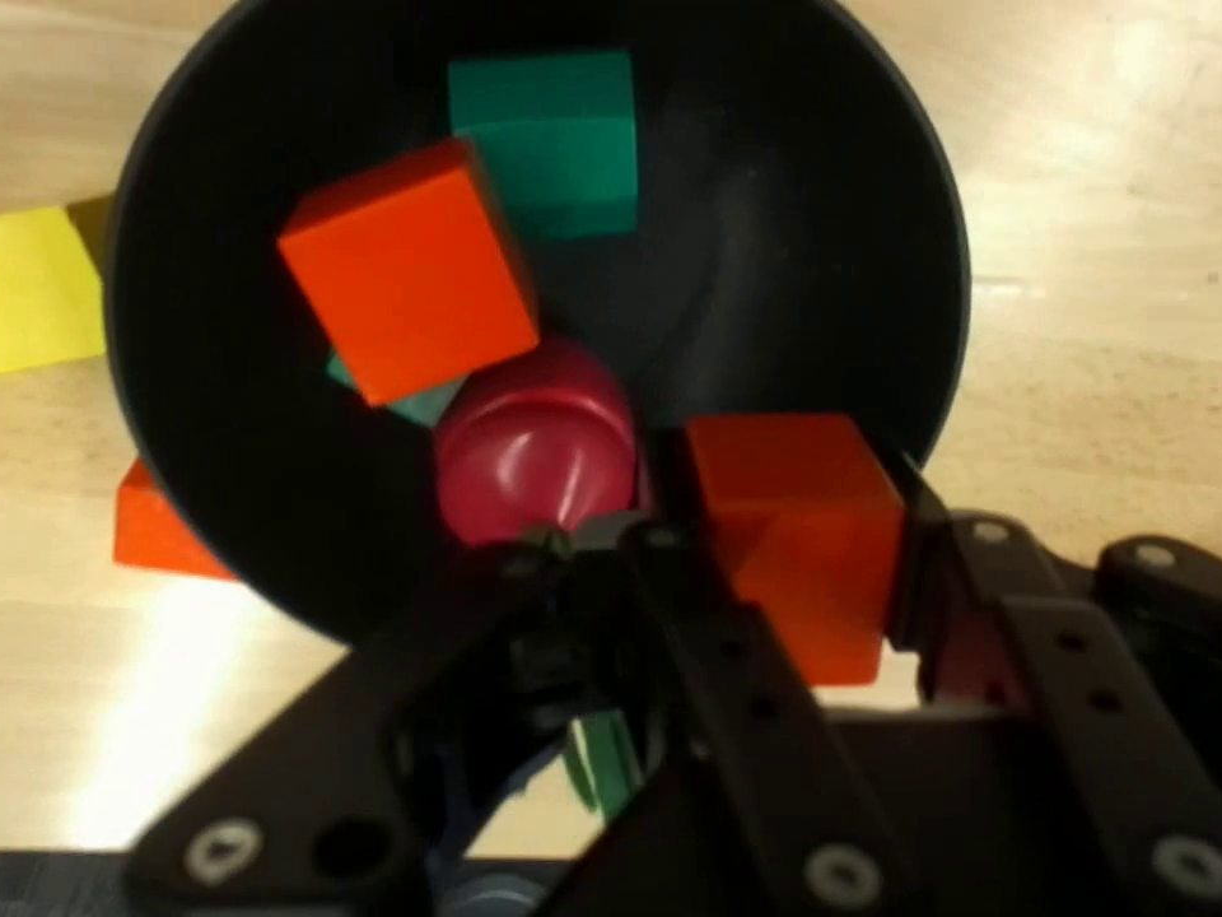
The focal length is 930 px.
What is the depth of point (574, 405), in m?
0.206
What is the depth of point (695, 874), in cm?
7.6
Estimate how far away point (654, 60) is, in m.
0.210
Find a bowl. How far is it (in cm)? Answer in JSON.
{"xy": [778, 297], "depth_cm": 23.8}
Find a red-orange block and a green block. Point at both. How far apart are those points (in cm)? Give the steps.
Red-orange block: at (399, 250), depth ≈ 16.8 cm
Green block: at (541, 110), depth ≈ 18.5 cm
Difference across the image ≈ 4.0 cm
Depth difference = 18.5 - 16.8 = 1.7 cm
Straight-line distance = √(difference across the image² + depth difference²) = √(4.0² + 1.7²) = 4.3 cm
